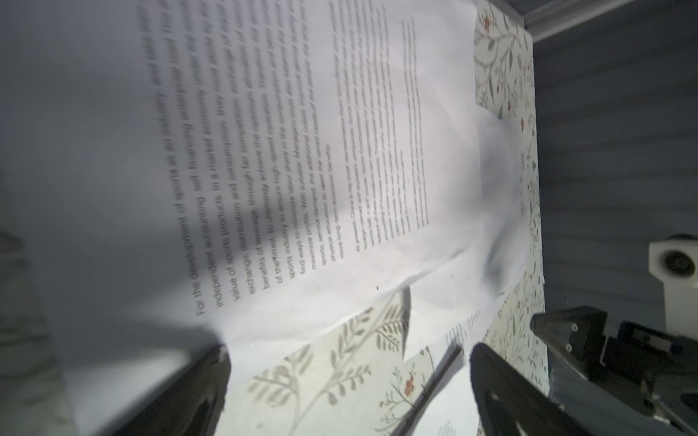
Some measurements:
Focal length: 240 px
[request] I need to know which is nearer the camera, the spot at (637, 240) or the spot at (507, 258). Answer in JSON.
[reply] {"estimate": "spot at (507, 258)"}
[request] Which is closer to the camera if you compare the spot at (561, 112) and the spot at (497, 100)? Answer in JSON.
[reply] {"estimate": "spot at (497, 100)"}
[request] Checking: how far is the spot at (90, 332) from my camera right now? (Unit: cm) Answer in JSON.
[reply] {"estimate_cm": 7.2}
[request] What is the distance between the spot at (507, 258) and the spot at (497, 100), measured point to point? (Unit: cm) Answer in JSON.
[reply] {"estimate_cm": 19.7}
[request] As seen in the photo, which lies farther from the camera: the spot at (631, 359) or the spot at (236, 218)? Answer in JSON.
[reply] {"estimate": "spot at (631, 359)"}
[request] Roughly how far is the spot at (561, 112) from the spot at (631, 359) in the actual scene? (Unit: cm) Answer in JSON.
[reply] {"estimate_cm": 43.6}
